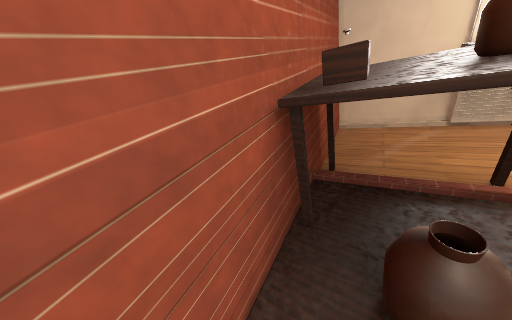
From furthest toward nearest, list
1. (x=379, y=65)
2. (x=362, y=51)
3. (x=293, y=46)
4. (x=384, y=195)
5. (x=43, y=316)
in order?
(x=384, y=195), (x=379, y=65), (x=293, y=46), (x=362, y=51), (x=43, y=316)

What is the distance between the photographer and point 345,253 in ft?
3.678

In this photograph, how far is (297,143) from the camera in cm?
107.5

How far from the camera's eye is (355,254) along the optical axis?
1103 millimetres

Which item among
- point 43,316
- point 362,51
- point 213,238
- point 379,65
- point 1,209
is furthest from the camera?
point 379,65

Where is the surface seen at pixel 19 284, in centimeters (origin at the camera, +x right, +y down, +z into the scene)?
(-41.3, 21.7, 31.4)

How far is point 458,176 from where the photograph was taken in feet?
5.284

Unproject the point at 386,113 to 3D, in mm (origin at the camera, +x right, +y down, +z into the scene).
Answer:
(1999, -712, 2759)

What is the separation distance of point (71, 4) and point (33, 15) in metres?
0.068

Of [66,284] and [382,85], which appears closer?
[66,284]

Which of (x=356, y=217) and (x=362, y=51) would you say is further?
(x=356, y=217)

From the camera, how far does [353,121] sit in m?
3.042

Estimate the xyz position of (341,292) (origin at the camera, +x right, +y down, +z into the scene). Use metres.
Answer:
(0.449, 0.696, 0.946)

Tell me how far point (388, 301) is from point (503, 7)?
1267 mm

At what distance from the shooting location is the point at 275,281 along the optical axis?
1.064m

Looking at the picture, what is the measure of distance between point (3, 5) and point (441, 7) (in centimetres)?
337.3

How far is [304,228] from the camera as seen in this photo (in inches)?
53.15

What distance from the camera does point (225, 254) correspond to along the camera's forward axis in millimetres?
780

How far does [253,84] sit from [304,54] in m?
0.848

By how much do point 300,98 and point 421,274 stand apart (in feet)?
2.693

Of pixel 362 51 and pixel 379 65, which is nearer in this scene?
pixel 362 51

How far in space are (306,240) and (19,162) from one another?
1337 millimetres

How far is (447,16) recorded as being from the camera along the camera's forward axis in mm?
2035
